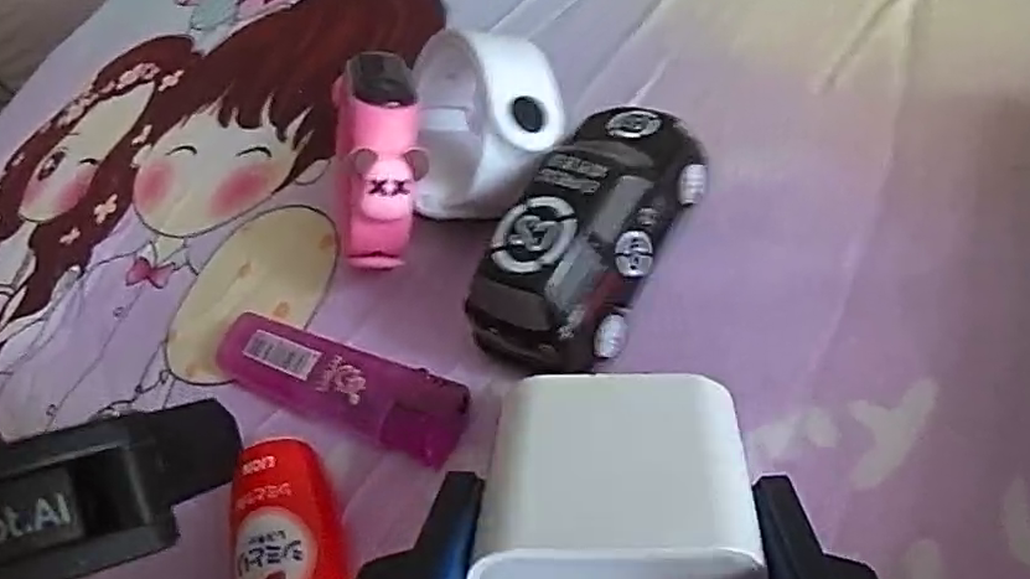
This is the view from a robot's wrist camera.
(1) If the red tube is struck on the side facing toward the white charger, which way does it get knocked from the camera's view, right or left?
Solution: Left
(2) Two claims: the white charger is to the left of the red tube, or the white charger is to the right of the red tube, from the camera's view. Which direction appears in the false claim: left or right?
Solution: Left
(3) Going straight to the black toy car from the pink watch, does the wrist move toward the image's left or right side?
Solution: Right
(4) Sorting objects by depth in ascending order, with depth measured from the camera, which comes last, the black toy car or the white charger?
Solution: The black toy car
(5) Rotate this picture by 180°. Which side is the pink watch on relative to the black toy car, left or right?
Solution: Right
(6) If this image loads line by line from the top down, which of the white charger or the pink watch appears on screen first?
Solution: The pink watch
